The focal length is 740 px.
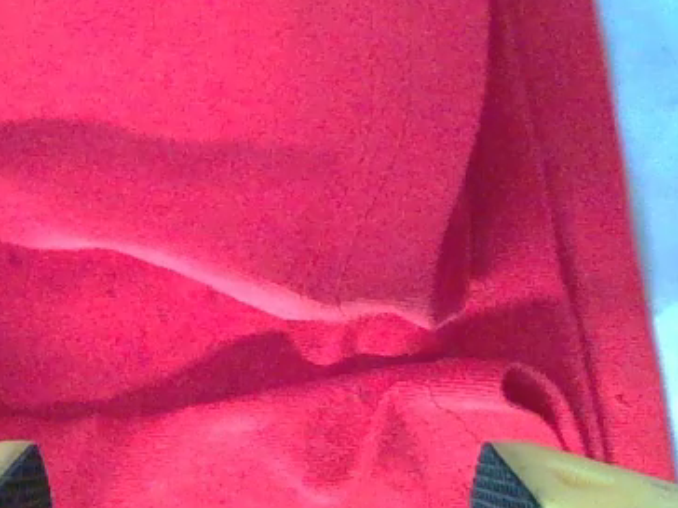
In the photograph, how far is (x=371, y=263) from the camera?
0.122 metres

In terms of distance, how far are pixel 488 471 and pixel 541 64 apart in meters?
0.064

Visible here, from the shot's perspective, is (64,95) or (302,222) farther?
(64,95)

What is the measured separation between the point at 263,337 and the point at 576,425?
61 mm

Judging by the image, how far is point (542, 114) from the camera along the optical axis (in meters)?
0.121

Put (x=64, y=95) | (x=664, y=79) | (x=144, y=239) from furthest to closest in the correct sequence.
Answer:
(x=64, y=95)
(x=144, y=239)
(x=664, y=79)

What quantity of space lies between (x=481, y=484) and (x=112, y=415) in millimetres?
102

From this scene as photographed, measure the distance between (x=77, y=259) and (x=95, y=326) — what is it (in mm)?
17

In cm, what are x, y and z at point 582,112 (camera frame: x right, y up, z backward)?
(3.8, 2.2, -11.9)

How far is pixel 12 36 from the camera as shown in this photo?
16.2 centimetres

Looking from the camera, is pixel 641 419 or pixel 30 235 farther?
pixel 30 235

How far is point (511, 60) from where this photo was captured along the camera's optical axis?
0.397 feet

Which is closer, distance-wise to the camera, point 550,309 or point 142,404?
point 550,309

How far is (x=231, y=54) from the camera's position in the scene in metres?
0.138

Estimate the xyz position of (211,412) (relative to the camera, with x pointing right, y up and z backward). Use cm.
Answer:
(-2.7, -3.3, -15.3)

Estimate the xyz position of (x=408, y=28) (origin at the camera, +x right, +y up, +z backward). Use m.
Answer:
(0.012, 0.038, -0.125)

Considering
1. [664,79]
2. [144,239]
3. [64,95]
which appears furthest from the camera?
[64,95]

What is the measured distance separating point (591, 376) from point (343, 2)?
2.97 inches

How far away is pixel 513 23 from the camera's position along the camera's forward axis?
12.0 cm

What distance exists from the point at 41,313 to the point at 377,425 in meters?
0.091

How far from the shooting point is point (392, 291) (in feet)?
0.388

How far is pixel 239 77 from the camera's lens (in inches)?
5.45

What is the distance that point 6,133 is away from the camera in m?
0.161
